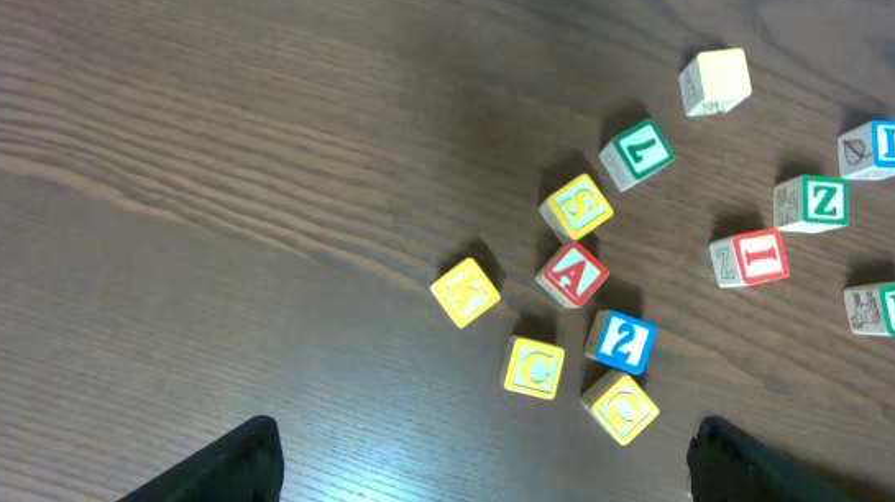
Operator: How far forward, along the gripper's axis, is the yellow cube near (465, 291) from the tips of the jaws?
Robot: 19.5cm.
Operator: Right or left: which way to slide the gripper toward the block near (713, 79)?
Robot: Right.
Operator: you need to point at the block near (713, 79) - up or down in your camera picture?
Robot: Up.
